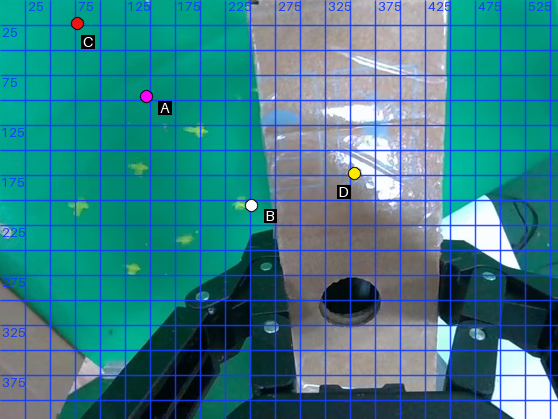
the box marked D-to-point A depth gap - 176 mm
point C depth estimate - 263 mm
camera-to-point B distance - 340 mm
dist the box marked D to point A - 225 mm
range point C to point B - 178 mm
